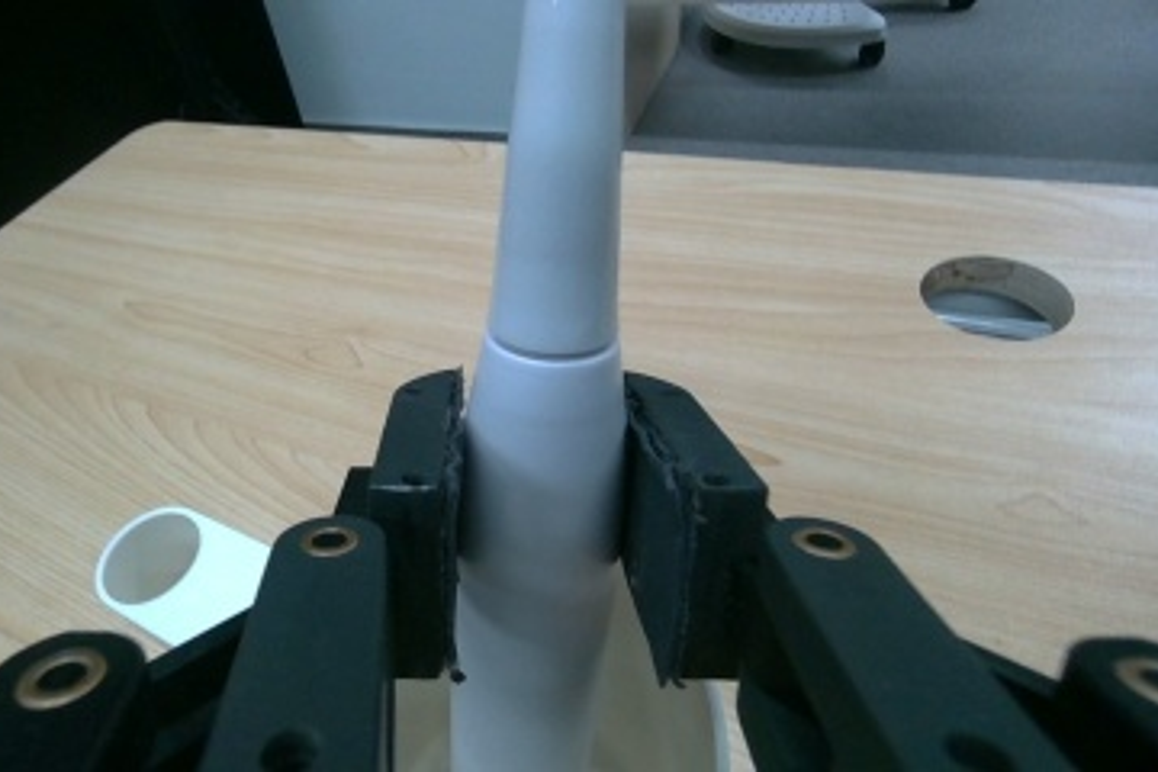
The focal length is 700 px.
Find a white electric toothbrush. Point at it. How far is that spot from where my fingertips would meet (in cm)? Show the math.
Where the fingertips would meet: at (533, 426), depth ~ 11.2 cm
White electric toothbrush: at (548, 410), depth ~ 8.4 cm
Forward = object depth - fingertip depth = 8.4 - 11.2 = -2.8 cm
Right of the fingertips ~ 0.0 cm
Down from the fingertips ~ -0.4 cm
Straight-line distance = sqrt(forward**2 + right**2 + down**2) = sqrt((-2.8)**2 + 0.0**2 + (-0.4)**2) = 2.8 cm
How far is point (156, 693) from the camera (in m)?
0.06
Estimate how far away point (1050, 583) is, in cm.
19.4
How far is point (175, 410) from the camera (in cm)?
30.6
